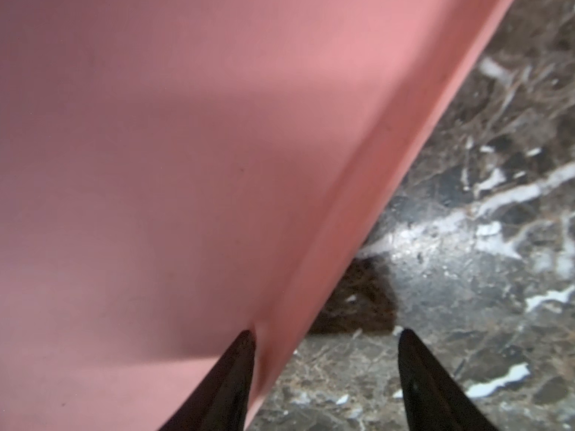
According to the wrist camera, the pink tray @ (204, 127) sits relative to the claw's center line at 72 mm up.
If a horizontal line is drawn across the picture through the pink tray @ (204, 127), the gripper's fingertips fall below it.
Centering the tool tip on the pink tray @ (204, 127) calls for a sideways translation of 35 mm to the left.
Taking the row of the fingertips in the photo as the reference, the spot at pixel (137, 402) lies below it.
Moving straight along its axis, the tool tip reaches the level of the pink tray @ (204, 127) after 15 mm.
